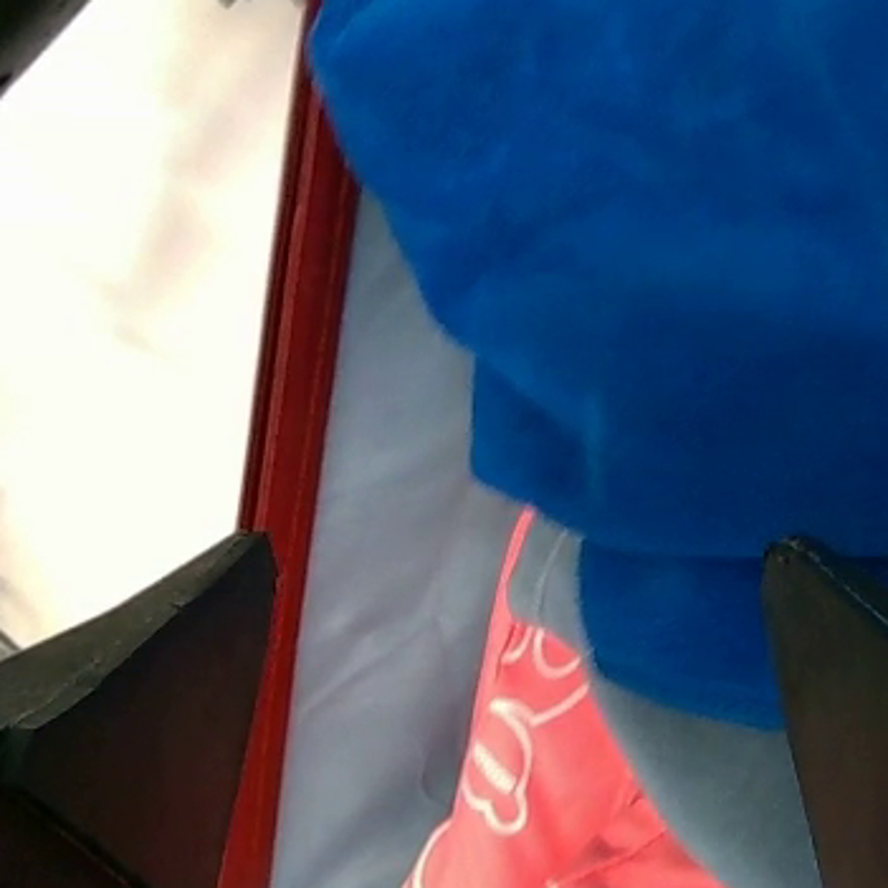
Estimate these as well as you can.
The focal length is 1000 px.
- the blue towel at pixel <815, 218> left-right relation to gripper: right
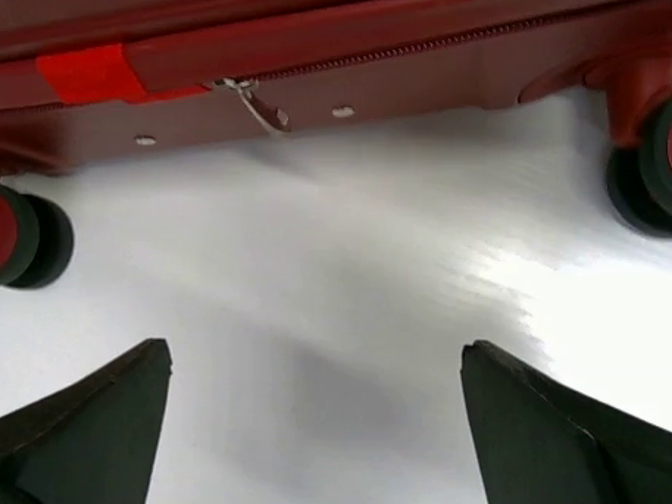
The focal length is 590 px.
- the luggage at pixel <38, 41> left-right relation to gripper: left
